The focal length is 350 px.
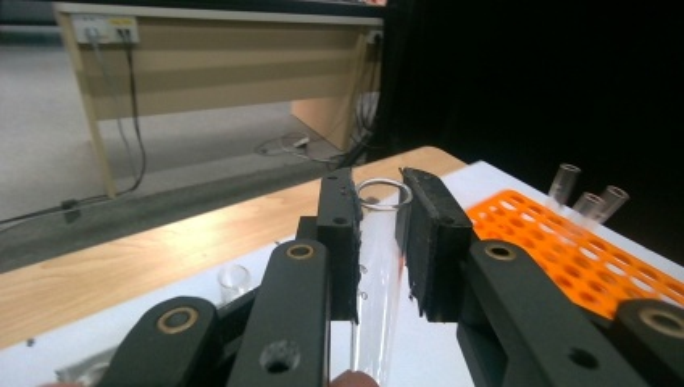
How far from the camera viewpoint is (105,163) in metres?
1.352

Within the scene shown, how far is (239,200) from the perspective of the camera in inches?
58.82

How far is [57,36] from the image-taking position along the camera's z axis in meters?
3.127

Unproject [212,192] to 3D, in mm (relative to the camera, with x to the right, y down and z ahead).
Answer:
(-560, -3, 1511)

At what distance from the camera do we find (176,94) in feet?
4.432

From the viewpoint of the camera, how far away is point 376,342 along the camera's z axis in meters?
0.100

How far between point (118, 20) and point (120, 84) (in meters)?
0.212

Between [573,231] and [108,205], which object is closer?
[573,231]

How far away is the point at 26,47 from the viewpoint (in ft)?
9.134

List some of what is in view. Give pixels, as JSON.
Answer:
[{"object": "clear glass test tube", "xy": [376, 273]}]

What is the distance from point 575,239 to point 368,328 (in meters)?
0.349

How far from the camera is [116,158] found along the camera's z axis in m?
1.584

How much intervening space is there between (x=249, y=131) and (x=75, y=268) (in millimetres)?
1797

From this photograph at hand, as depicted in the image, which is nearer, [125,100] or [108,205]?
[125,100]

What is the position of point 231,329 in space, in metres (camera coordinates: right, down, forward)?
(-0.021, 0.026, 0.068)

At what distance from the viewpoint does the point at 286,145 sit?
195.5cm

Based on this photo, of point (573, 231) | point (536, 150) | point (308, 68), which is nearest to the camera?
point (573, 231)

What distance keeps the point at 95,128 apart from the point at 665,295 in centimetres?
155.5
